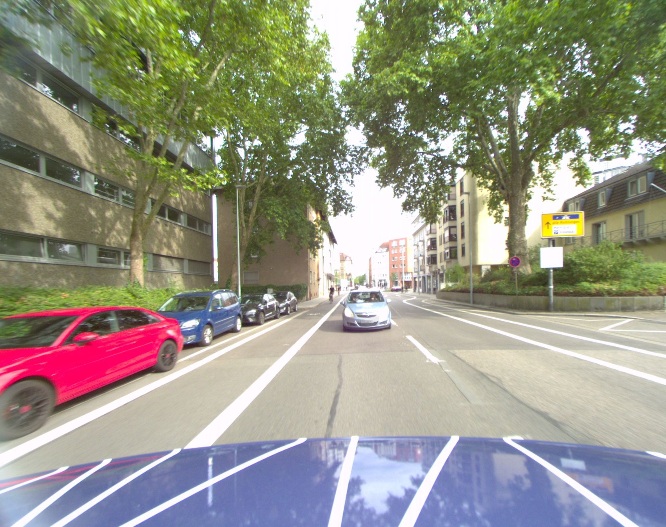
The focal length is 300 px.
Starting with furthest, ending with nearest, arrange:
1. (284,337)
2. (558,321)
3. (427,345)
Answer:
1. (558,321)
2. (284,337)
3. (427,345)

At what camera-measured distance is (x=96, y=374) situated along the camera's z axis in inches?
180

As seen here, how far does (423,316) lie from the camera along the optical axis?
1554 centimetres

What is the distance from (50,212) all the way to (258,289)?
1600cm

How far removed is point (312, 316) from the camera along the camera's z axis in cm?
1731

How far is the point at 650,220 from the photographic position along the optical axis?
21.9m

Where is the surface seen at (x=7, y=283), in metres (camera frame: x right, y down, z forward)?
(-12.68, 0.84, 12.65)

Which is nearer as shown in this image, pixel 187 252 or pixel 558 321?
pixel 558 321

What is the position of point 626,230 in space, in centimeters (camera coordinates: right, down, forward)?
(2538, -281, 2394)

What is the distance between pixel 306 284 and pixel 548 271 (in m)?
21.6

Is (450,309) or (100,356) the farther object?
(450,309)

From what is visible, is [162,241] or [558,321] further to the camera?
[162,241]

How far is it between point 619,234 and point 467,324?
77.7 ft

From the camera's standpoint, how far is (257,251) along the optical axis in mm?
32082

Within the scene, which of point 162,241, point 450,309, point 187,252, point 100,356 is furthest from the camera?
point 187,252

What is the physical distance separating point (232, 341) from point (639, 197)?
32428 millimetres

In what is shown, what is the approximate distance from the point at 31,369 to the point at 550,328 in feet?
46.7

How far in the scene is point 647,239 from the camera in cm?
2094

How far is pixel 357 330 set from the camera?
951 centimetres

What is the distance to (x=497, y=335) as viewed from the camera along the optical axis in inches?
365

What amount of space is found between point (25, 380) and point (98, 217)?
16.5m

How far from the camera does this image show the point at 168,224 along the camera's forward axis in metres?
23.1

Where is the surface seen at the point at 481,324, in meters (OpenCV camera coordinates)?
(6.42, 2.62, 12.03)
